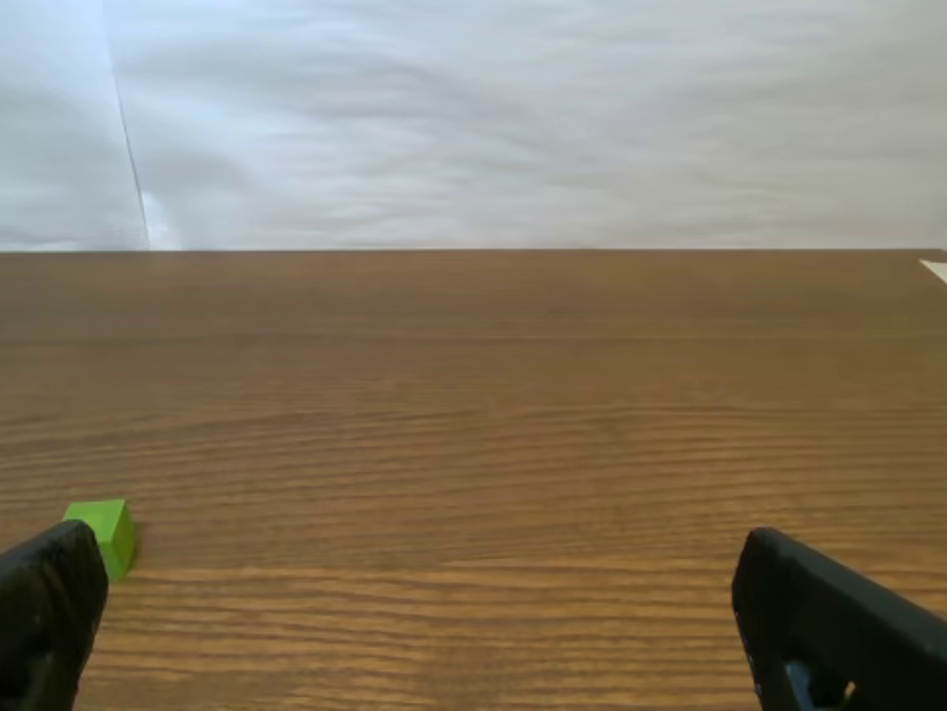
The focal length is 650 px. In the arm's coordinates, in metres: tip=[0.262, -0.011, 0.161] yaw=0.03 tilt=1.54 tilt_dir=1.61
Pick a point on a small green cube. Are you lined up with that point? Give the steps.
Small green cube: at (105, 514)
Where the gripper would land if lowered vertically: below the picture
Gap right in the picture ≈ -0.149 m
Gap up in the picture ≈ 0.152 m
Picture right, in the arm's axes = (cos(yaw), sin(yaw)) = (cos(0.03), sin(0.03)) = (1.000, 0.030)
Picture up, in the arm's axes = (-sin(yaw), cos(yaw)) = (-0.030, 1.000)
Move = gap right × picture right + gap up × picture up = -0.149 × (1.000, 0.030) + 0.152 × (-0.030, 1.000) = (-0.154, 0.148) m
Target = tip + move = (0.262, -0.011) + (-0.154, 0.148) = (0.108, 0.137) m
Distance to move = √((-0.154)² + 0.148²) = 0.214 m
Lined up (within 0.02 m)? 0.214 ≥ 0.02, so no
